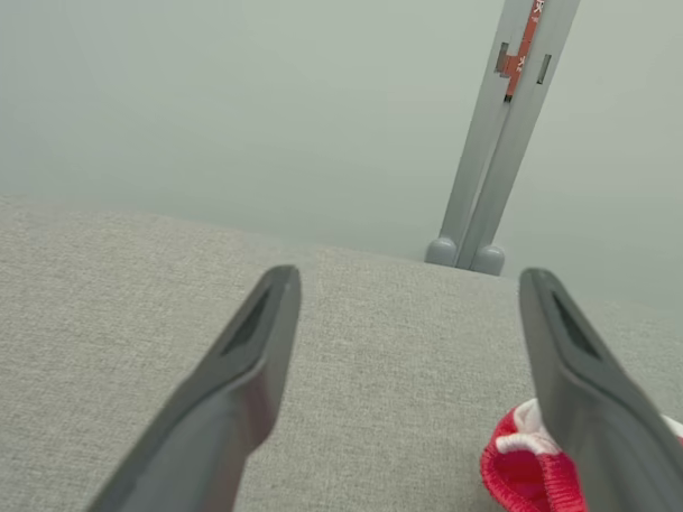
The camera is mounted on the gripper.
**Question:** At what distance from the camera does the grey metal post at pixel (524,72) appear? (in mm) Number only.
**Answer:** 625

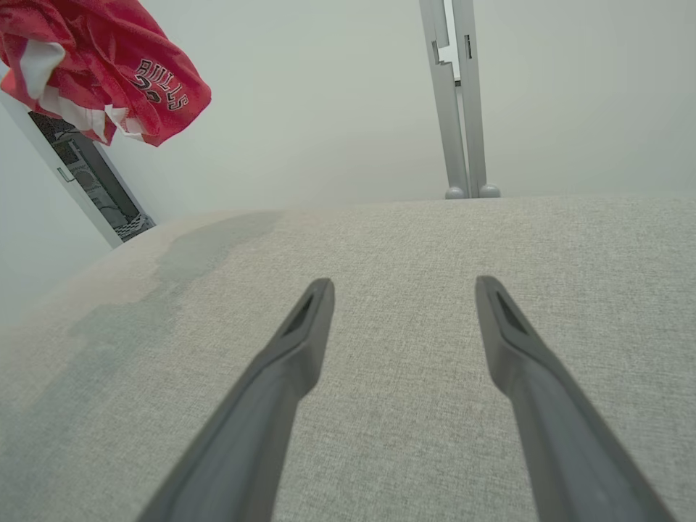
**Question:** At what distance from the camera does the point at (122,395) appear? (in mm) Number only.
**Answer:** 288

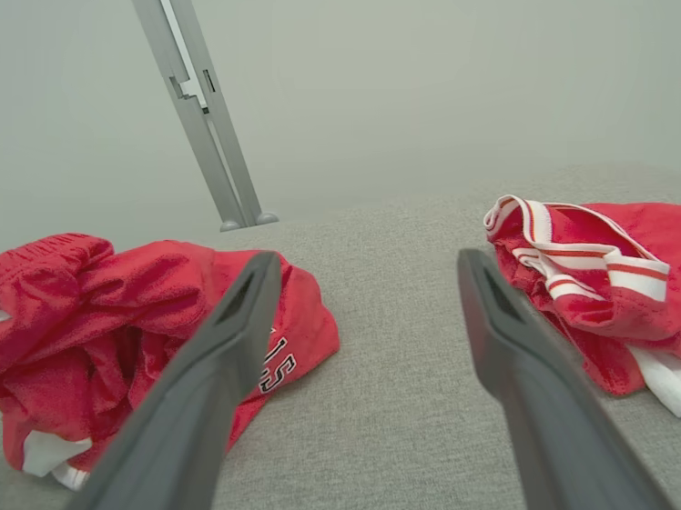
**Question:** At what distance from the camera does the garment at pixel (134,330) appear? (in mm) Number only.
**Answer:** 239

